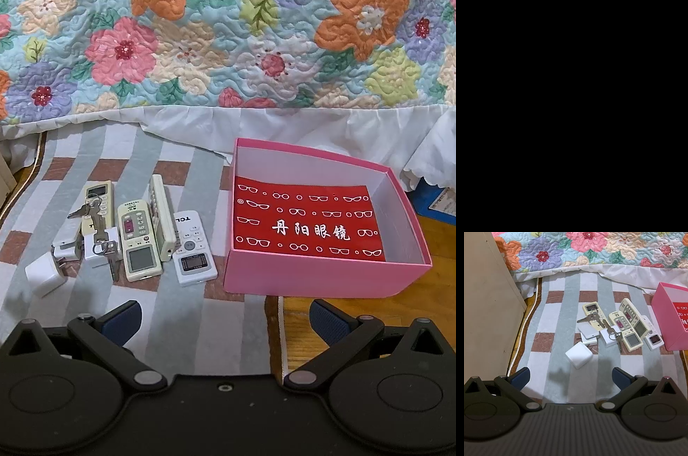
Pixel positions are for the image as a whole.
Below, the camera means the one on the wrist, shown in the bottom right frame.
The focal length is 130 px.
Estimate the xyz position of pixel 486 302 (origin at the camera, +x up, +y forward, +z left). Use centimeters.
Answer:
(10.3, 25.6, 22.5)

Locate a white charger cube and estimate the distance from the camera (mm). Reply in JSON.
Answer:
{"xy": [579, 355], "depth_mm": 326}

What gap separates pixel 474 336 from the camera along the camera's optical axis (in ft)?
0.727

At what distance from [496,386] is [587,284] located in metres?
0.505

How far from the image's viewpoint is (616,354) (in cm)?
34.8

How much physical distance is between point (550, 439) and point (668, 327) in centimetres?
41.1

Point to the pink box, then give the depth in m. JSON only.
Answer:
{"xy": [671, 335], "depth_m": 0.299}

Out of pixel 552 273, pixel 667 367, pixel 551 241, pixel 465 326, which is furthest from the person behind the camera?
pixel 552 273

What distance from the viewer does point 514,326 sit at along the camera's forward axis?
0.400m

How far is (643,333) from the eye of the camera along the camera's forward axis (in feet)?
1.106

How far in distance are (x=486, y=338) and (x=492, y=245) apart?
26.8 cm

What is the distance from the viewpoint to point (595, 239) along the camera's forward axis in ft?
1.186

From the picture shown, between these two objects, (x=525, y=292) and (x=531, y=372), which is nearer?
(x=531, y=372)

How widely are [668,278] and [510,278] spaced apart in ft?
2.042

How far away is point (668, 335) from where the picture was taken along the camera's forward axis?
0.320 m

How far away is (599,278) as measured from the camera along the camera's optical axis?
1.580ft

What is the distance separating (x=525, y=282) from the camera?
45.2 cm

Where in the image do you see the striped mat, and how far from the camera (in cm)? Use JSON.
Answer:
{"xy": [554, 314], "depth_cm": 44.1}

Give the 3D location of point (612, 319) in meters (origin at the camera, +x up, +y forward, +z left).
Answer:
(0.075, 0.388, -0.116)

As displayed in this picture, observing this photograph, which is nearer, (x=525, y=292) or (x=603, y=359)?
(x=603, y=359)
